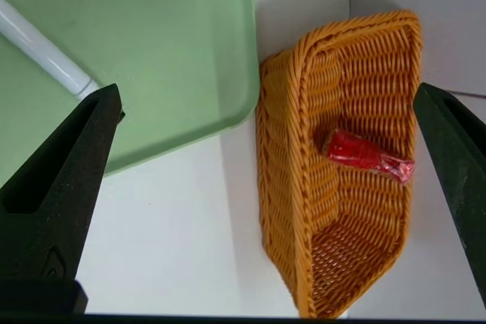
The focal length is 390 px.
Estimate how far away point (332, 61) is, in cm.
43.0
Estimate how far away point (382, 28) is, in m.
0.35
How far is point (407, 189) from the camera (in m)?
0.44
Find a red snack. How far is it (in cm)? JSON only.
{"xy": [349, 151], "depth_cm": 39.5}
